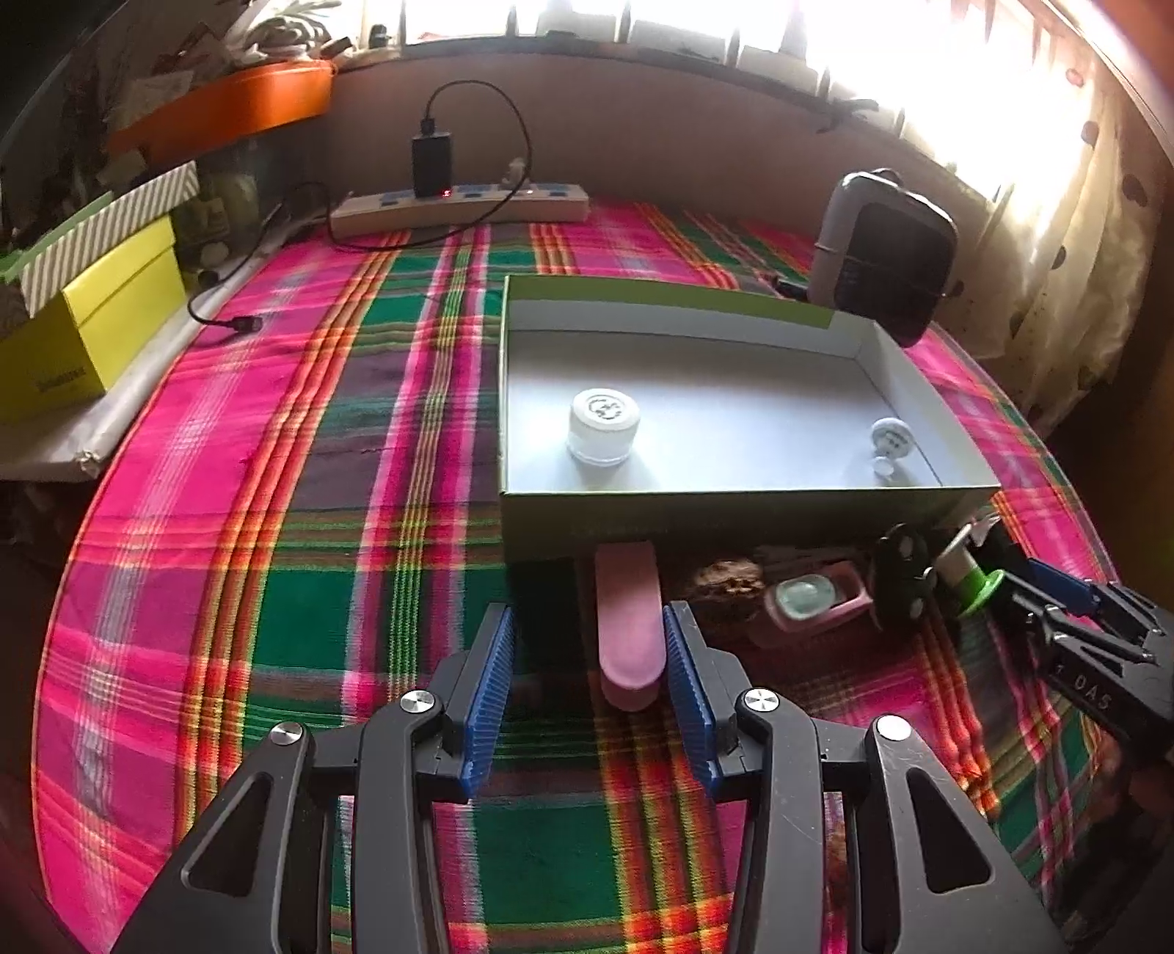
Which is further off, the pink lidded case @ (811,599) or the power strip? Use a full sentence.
Measured from the camera, the farther of the pink lidded case @ (811,599) and the power strip is the power strip.
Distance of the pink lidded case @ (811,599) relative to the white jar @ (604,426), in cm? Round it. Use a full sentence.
The white jar and the pink lidded case @ (811,599) sit about 9 cm from each other.
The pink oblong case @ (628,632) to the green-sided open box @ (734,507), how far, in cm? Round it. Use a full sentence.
The distance of the pink oblong case @ (628,632) from the green-sided open box is about 5 cm.
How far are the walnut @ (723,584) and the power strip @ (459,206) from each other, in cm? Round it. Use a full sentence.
In the real scene, the walnut and the power strip are separated by 41 cm, point to point.
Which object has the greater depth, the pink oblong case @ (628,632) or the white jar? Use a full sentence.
In terms of distance to the camera, between the pink oblong case @ (628,632) and the white jar the larger belongs to the white jar.
